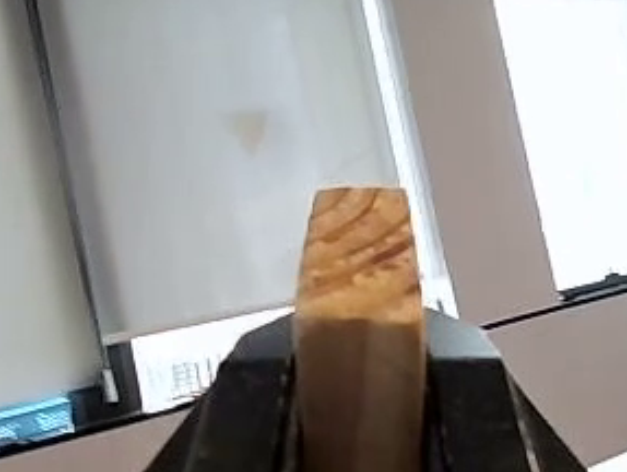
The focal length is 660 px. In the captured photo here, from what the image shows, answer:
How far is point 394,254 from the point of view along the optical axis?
0.080 meters

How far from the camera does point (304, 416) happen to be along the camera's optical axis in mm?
72

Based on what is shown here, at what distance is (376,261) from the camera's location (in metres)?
0.078

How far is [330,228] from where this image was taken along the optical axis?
0.085 m

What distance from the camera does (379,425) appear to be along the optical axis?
0.071 m

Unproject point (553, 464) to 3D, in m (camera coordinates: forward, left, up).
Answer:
(0.062, -0.024, -0.022)

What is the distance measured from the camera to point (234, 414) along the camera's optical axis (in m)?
0.068

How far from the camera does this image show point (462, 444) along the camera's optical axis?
0.063 metres

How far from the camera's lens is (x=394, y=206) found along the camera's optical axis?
0.089m

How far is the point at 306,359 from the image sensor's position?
71 millimetres

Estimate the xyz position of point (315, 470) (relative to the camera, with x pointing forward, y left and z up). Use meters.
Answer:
(0.073, 0.000, -0.027)
